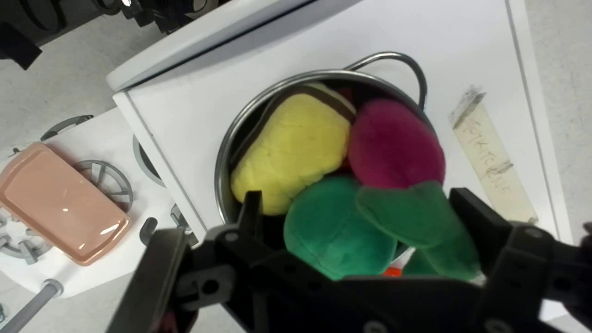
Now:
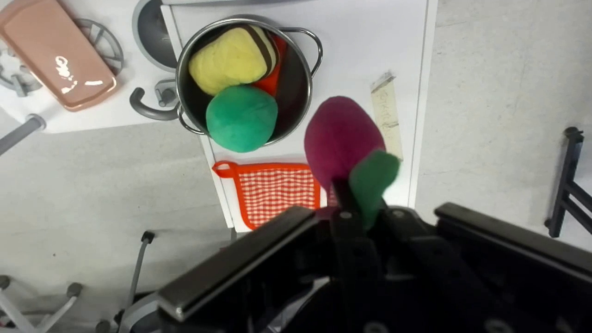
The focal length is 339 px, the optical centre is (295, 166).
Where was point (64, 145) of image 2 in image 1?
[99, 300]
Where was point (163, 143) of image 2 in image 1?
hidden
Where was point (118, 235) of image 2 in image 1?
out of view
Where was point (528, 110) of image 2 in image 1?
out of view
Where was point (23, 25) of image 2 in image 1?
[23, 186]
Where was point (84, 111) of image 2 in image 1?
[99, 261]
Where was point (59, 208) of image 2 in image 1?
out of view
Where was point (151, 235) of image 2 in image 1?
out of view
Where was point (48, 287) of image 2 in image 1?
out of view
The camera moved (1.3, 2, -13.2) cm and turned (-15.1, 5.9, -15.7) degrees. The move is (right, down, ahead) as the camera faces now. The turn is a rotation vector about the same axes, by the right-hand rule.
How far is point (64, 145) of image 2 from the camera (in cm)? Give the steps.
In image 1: (99, 300)
Lens distortion: small
With the camera's turn undone = (99, 300) rotated by (15.1, -5.9, 15.7) degrees = (42, 149)
Parallax in x = 42 − 64 = -22 px
Pixels from centre = 42 − 295 = -253 px
Depth = (focal length × move right − pixels from centre × move ahead) / parallax = (339 × 1.3 − (-253) × (-13.2)) / (-22) = (440.7 − 3339.6) / (-22) = -2898.9 / (-22) = 131.8 cm
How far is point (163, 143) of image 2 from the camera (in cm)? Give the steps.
In image 1: hidden, so can't triangulate
Depth ≈ 131.5 cm
